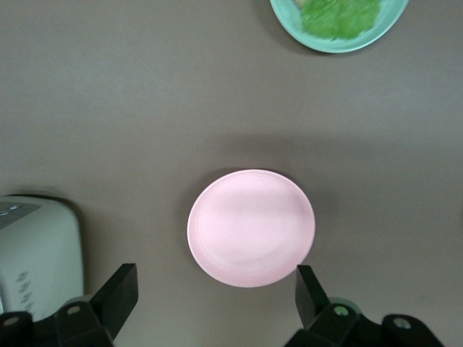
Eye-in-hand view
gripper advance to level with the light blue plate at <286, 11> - 23.8 centimetres.
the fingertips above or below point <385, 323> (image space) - Above.
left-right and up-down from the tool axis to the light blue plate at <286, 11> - 8.2 centimetres right and 26.7 centimetres up.
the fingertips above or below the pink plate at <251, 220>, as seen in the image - Below.
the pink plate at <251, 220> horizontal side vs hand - Right.
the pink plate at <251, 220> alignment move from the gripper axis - 3.8 centimetres right and 3.5 centimetres down.
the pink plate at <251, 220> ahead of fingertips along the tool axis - 28.9 centimetres.
